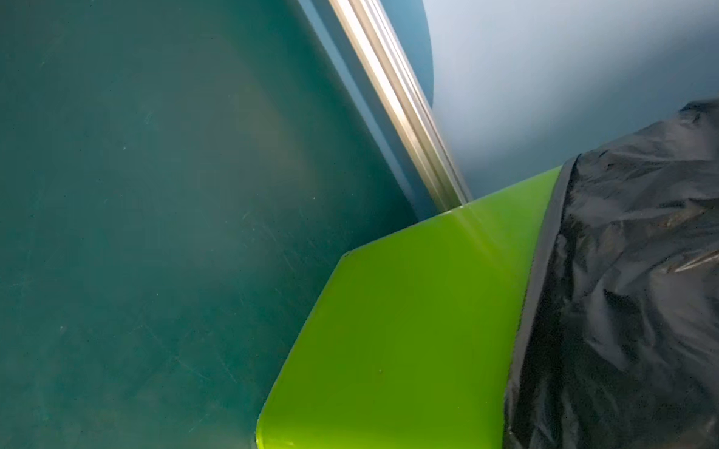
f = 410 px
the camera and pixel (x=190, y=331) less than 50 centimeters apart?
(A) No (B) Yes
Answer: (B) Yes
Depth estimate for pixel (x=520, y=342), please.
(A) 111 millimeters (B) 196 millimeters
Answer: (B) 196 millimeters
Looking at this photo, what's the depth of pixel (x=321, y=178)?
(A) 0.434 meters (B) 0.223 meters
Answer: (A) 0.434 meters
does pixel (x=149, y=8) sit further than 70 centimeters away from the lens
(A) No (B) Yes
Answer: (A) No
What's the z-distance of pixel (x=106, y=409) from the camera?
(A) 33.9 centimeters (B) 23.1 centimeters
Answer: (B) 23.1 centimeters
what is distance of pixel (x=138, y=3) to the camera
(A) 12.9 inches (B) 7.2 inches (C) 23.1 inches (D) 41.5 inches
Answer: (A) 12.9 inches
